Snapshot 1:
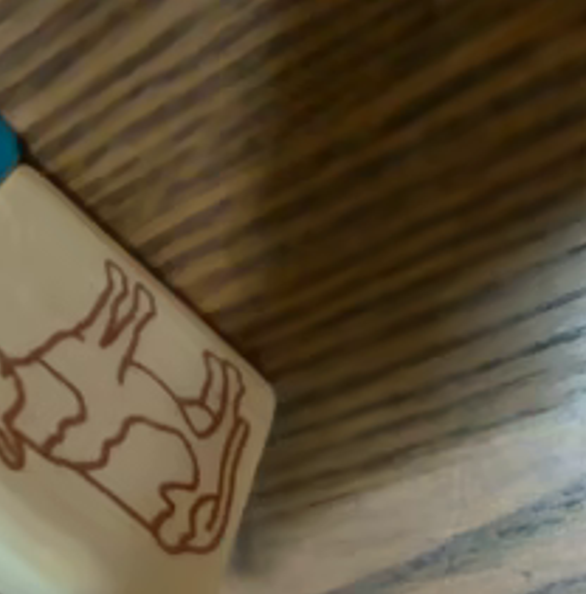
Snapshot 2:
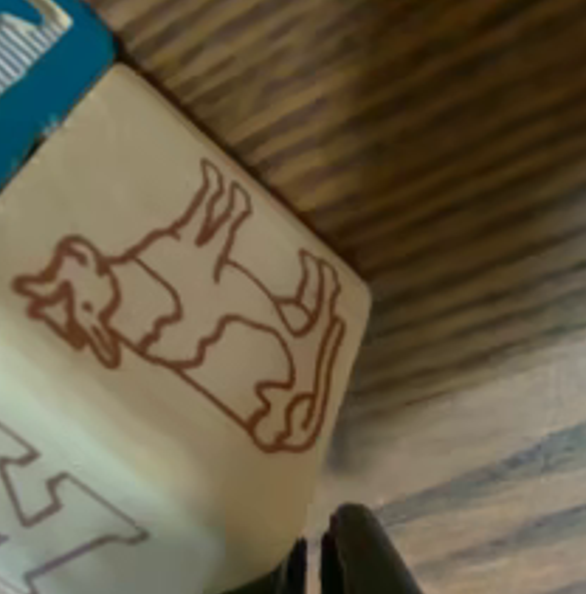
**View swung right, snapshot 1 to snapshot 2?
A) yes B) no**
B

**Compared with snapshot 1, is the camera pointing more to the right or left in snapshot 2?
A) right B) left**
B

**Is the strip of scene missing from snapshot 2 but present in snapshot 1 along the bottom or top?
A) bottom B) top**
B

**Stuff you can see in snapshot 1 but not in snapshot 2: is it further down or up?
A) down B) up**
B

